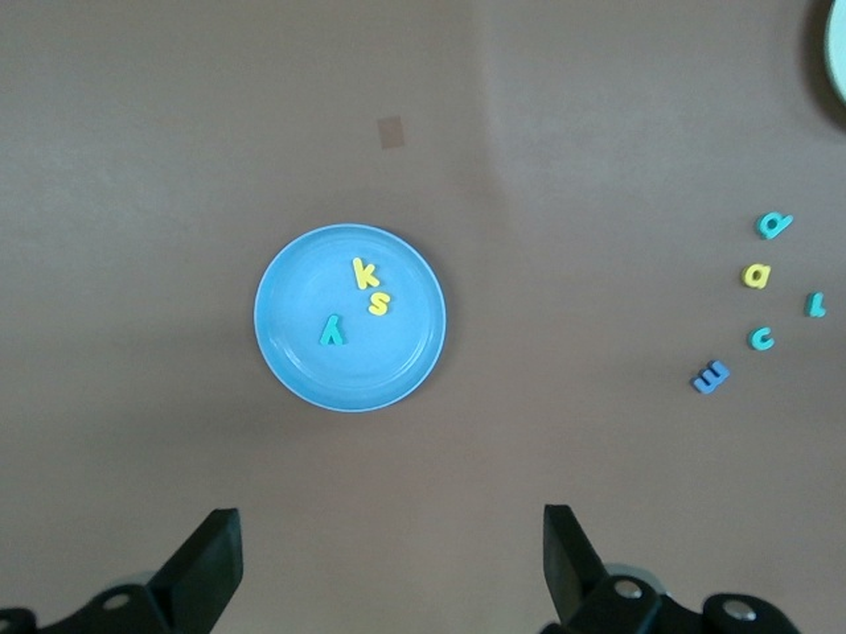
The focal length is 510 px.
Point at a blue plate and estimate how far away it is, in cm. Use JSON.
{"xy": [348, 357], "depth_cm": 55.5}
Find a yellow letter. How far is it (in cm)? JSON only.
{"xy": [380, 300], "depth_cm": 54.2}
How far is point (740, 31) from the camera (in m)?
0.508
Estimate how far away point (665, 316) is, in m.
0.562
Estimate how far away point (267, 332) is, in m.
0.538
